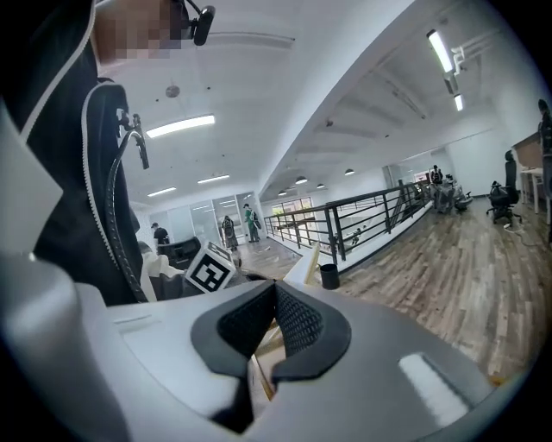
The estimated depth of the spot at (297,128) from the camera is 1.8 m.
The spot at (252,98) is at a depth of 2.2 m.
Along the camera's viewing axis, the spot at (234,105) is 2.3 m out.
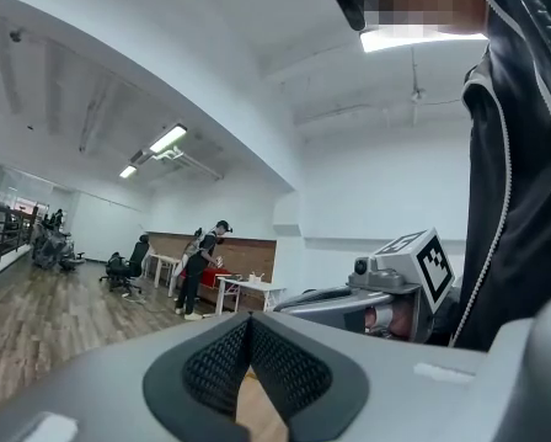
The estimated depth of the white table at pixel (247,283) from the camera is 2.4 m.
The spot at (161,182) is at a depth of 5.3 m.
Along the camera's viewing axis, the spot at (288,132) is 2.6 m out.
